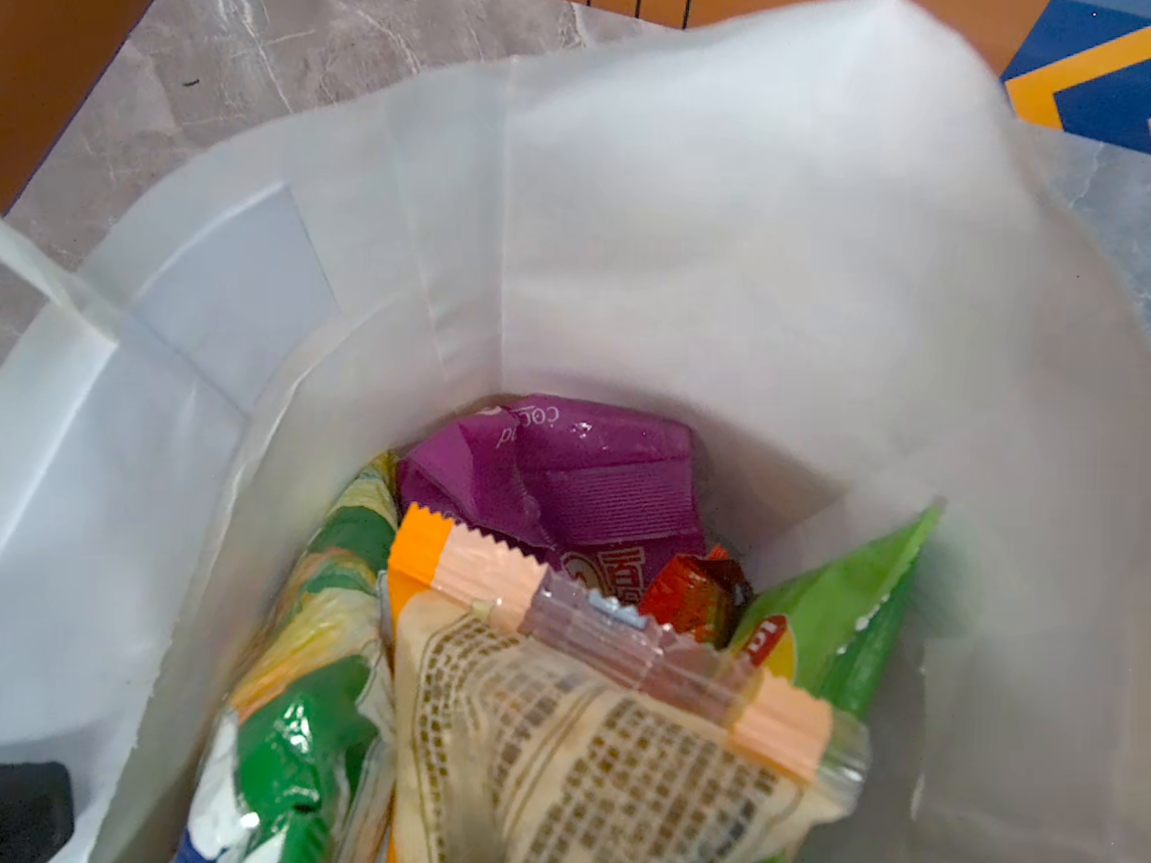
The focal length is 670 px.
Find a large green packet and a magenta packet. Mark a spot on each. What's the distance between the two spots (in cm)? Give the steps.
Large green packet: pixel (819, 627), depth ≈ 13.9 cm
Magenta packet: pixel (568, 473), depth ≈ 23.0 cm
Difference in the image plane ≈ 5.7 cm
Depth difference = 23.0 - 13.9 = 9.1 cm
Distance = √(difference in the image plane² + depth difference²) = √(5.7² + 9.1²) = 10.7 cm
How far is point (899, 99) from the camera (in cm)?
9.9
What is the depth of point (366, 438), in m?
0.189
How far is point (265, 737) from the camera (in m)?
0.102
